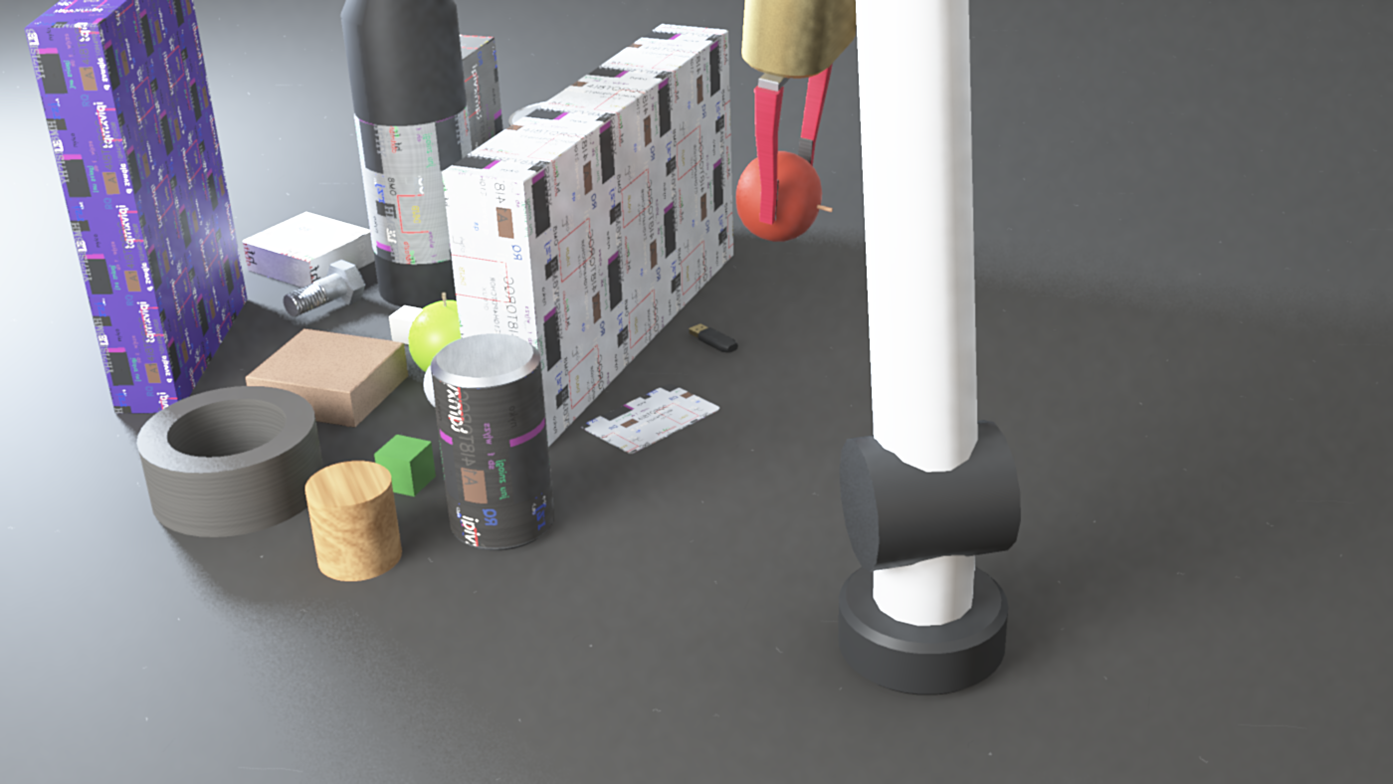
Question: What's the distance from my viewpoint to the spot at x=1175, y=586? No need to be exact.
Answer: approx. 0.96 metres

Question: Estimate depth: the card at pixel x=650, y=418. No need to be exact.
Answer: approx. 1.15 metres

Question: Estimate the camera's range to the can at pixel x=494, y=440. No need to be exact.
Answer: approx. 0.97 metres

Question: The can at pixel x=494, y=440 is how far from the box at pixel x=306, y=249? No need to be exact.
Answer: approx. 0.47 metres

